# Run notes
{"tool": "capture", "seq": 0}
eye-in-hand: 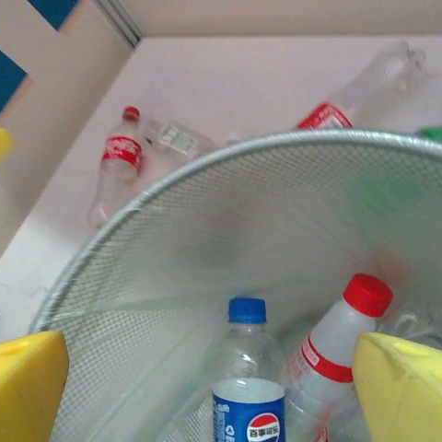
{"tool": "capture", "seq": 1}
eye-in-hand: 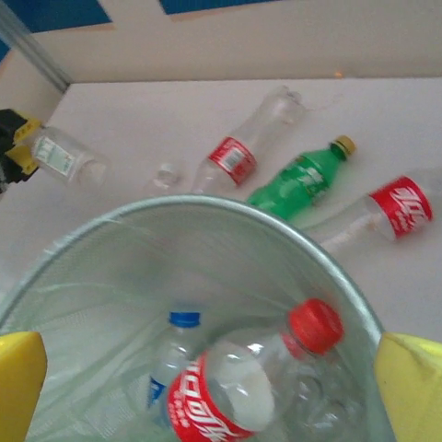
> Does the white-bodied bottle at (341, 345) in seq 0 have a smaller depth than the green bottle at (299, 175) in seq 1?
yes
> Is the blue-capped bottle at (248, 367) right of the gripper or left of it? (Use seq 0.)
right
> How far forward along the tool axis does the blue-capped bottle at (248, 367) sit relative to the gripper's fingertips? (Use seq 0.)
127 mm
